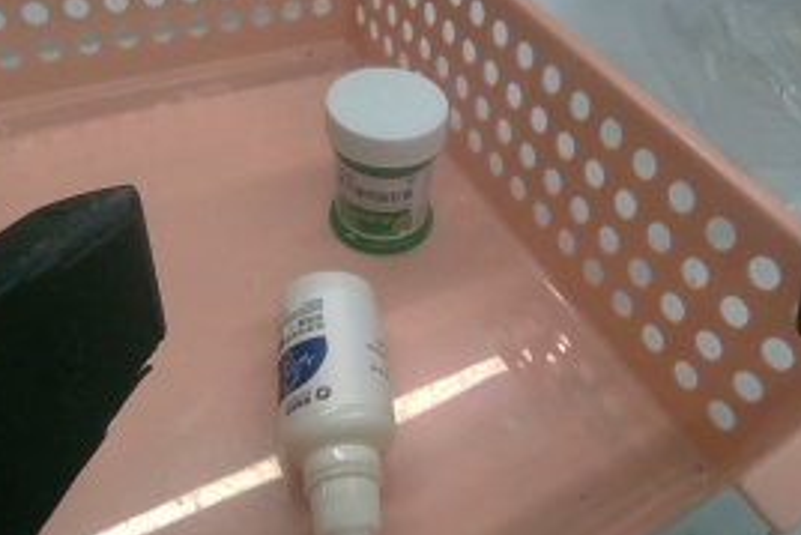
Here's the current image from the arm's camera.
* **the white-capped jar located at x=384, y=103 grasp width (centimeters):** 3.1
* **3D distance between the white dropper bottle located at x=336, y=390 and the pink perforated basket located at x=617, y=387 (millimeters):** 96
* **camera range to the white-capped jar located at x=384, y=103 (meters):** 0.211
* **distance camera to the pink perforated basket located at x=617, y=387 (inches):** 8.4
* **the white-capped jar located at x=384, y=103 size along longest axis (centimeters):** 6.4
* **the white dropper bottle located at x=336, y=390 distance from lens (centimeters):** 16.7
